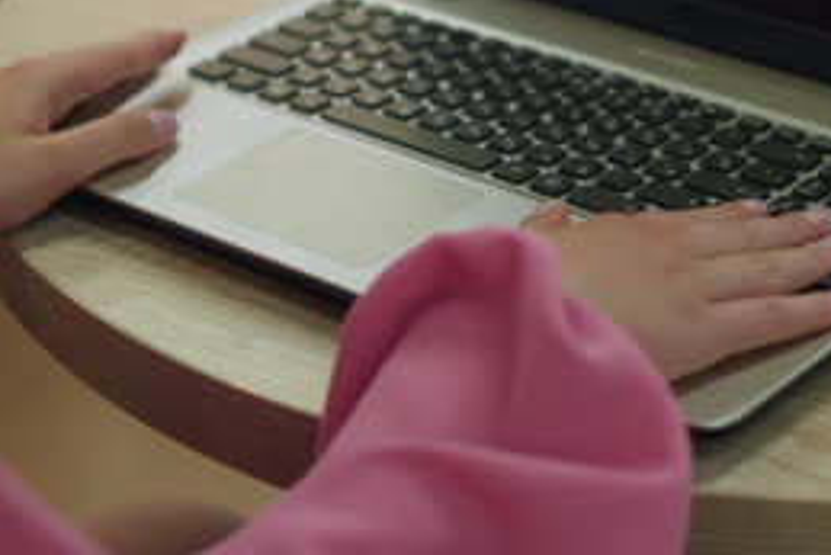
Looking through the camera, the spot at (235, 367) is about 122 cm away.
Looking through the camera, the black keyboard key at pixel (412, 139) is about 134 cm away.
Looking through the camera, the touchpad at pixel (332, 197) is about 129 cm away.
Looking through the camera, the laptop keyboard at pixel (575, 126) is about 135 cm away.
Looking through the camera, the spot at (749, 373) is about 118 cm away.
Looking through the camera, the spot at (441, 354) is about 115 cm away.
